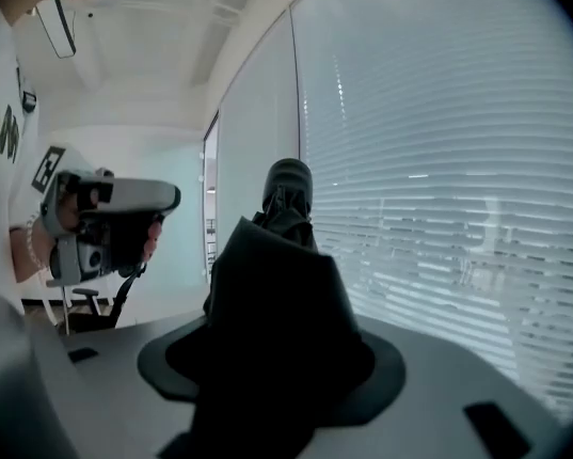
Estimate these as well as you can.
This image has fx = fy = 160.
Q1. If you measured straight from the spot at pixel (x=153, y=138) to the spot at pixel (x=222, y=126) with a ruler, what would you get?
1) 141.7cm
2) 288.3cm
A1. 1

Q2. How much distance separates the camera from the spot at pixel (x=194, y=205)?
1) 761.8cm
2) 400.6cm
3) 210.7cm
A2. 3

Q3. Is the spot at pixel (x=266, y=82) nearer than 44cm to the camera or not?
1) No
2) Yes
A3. 1

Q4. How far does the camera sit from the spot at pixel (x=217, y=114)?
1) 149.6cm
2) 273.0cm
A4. 1

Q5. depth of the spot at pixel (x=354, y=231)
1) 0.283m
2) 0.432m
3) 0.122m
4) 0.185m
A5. 2

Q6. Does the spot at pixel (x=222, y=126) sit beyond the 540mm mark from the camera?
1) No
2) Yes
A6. 2

